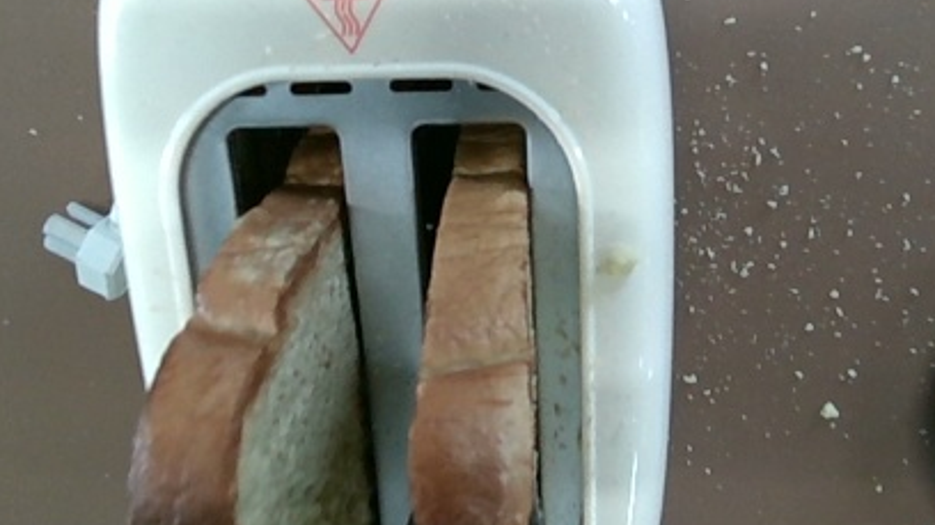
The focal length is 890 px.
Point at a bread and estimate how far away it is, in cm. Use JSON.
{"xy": [473, 434], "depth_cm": 13.6}
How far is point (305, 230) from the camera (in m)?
0.19
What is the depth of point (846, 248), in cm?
36.0
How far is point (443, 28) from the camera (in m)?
0.18
